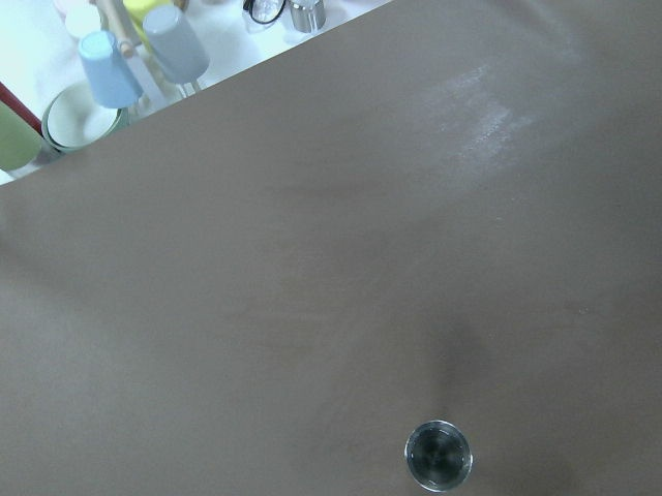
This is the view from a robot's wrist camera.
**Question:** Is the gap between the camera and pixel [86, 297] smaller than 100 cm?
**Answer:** Yes

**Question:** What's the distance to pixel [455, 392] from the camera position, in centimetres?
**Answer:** 46.9 cm

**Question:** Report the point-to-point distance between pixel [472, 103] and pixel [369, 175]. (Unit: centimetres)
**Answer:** 16.2 cm

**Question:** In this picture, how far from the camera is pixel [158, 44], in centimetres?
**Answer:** 65.0 cm

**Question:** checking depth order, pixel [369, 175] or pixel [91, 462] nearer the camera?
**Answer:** Pixel [91, 462]

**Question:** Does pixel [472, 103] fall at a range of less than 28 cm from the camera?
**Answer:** No

